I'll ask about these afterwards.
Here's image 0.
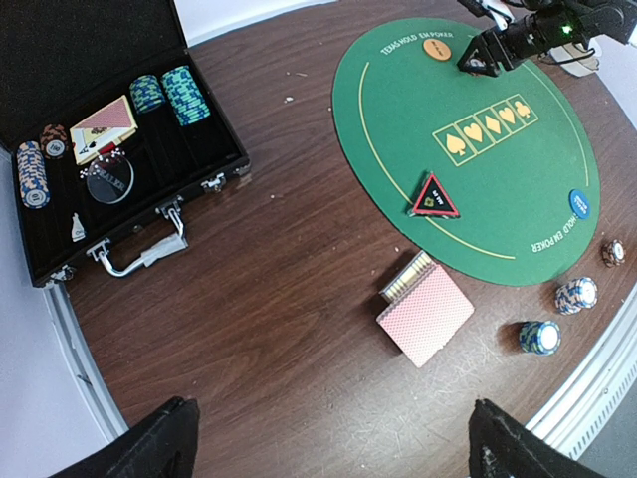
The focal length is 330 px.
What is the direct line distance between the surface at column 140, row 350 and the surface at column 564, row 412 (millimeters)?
548 millimetres
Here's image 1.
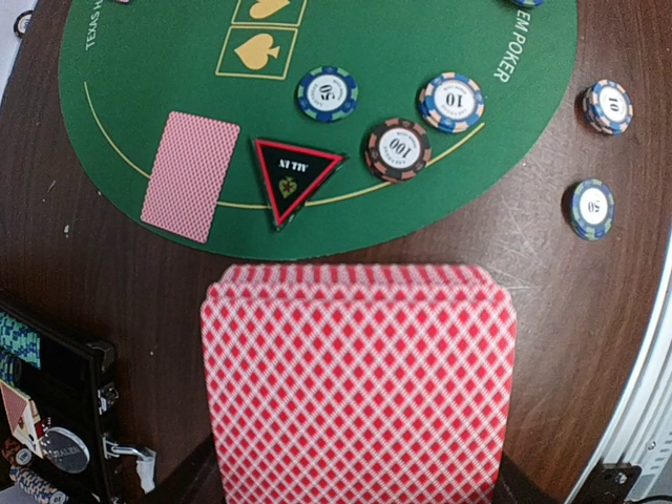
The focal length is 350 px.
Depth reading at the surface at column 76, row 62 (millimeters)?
233 millimetres
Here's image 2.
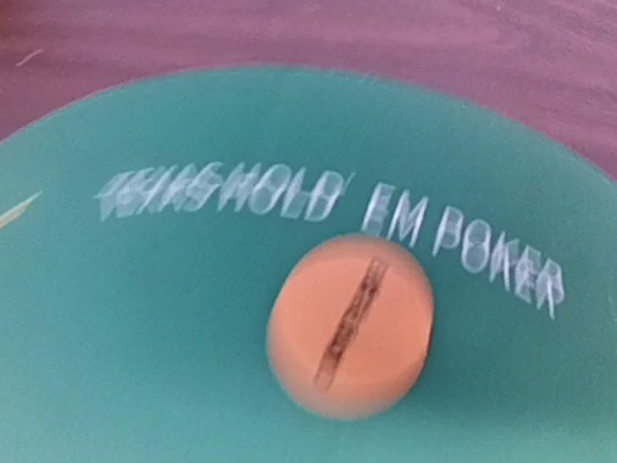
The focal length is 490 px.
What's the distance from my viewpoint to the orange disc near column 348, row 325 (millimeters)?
156 millimetres
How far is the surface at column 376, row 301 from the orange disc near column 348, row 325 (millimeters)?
12 millimetres
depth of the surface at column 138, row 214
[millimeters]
176 millimetres
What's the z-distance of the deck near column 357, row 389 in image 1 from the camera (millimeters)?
65 millimetres
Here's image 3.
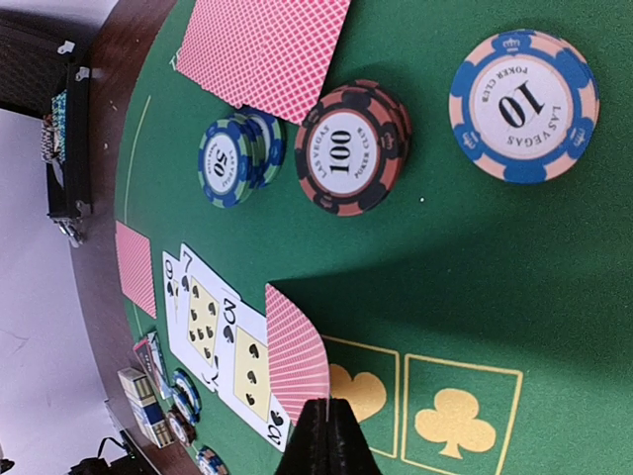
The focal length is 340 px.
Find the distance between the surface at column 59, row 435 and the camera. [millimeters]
532 millimetres
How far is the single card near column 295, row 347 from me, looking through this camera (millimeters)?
140 millimetres
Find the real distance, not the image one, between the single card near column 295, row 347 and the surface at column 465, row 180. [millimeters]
97 millimetres
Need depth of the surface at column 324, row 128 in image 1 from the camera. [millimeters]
227 millimetres
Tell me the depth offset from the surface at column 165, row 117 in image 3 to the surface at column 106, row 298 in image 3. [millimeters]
180 millimetres
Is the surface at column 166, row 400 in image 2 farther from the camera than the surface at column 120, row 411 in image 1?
no
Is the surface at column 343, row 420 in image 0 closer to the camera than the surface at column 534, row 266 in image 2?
no
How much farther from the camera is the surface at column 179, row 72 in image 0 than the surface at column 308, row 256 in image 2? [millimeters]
193 millimetres
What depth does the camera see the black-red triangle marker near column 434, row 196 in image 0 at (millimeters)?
384 millimetres
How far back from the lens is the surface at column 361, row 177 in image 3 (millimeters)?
100 millimetres
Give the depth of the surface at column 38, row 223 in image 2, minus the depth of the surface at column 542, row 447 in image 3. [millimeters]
98 millimetres
